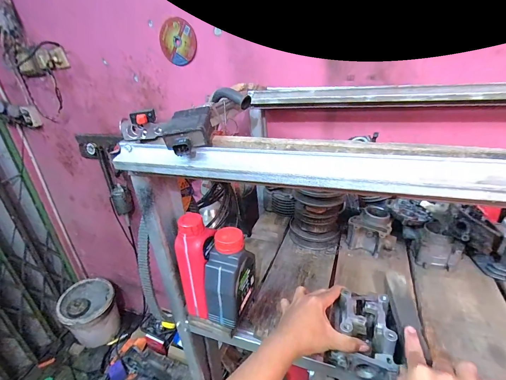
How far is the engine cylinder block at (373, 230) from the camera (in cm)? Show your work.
Endpoints: (372, 205), (372, 255)
Actual span ≈ 13.7 cm
Span in the image = 255 − 205 = 50 px
Focal length ≈ 280 px
Distance = focal length × actual span ÷ span in the image = 280 × 13.7 ÷ 50 = 76.7 cm
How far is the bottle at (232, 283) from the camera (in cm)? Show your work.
Endpoints: (229, 226), (229, 328)
Actual span ≈ 20.1 cm
Span in the image = 328 − 226 = 102 px
Distance = focal length × actual span ÷ span in the image = 280 × 20.1 ÷ 102 = 55.2 cm
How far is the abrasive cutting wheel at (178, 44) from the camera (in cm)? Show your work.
Endpoints: (178, 16), (178, 66)
Actual span ≈ 17.0 cm
Span in the image = 66 − 16 = 50 px
Distance = focal length × actual span ÷ span in the image = 280 × 17.0 ÷ 50 = 95.2 cm
